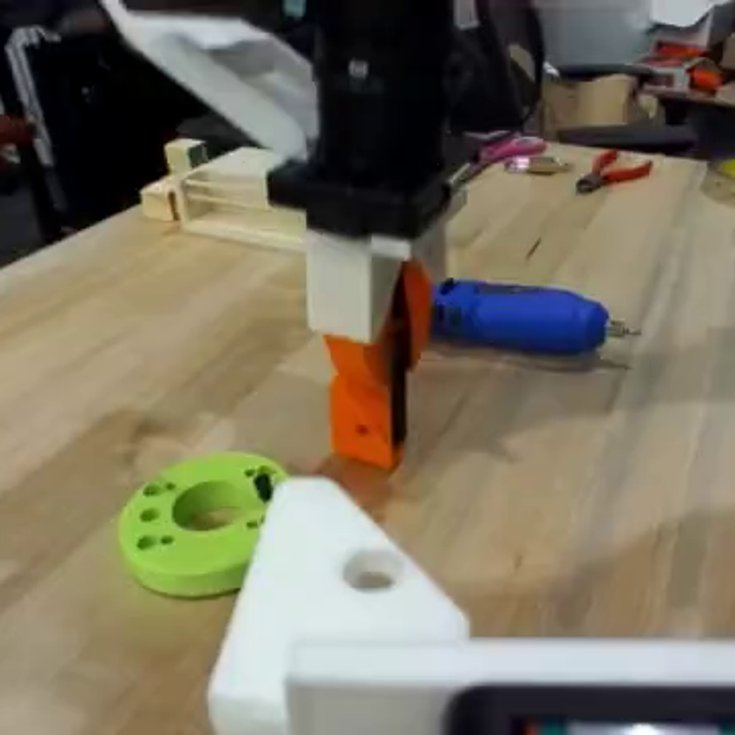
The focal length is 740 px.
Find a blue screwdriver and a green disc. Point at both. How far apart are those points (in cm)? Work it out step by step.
Blue screwdriver: pixel (540, 319), depth ≈ 51.2 cm
Green disc: pixel (194, 513), depth ≈ 38.9 cm
Difference across the image ≈ 22.2 cm
Depth difference = 51.2 - 38.9 = 12.3 cm
Total distance = √(difference across the image² + depth difference²) = √(22.2² + 12.3²) = 25.4 cm
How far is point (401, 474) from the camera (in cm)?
42.6
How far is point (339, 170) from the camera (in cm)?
30.8
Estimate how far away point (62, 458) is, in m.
0.435
